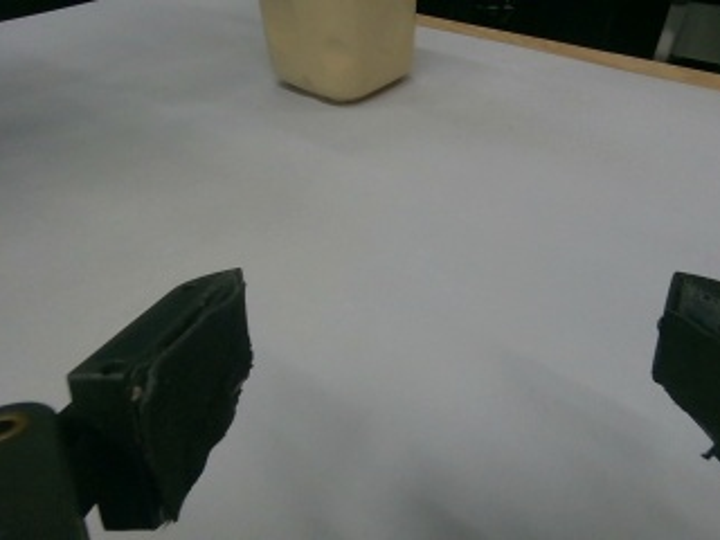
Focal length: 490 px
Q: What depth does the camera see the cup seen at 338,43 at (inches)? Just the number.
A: 11.6
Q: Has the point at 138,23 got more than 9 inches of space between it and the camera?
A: yes
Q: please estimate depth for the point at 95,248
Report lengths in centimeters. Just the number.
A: 22.6
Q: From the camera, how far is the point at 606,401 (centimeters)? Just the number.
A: 15.3
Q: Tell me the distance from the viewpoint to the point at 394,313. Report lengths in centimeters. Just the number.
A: 18.7
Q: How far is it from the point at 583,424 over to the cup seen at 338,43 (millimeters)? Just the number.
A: 250
